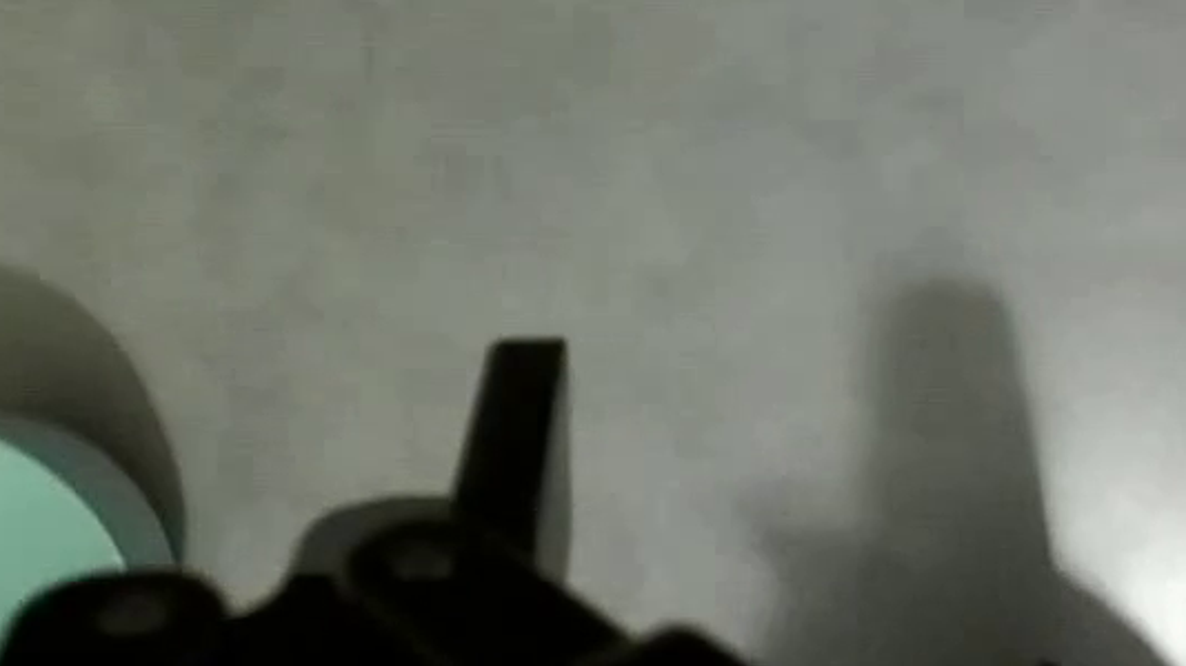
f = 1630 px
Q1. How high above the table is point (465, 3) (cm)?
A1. 0.0

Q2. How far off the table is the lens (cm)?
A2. 54.9

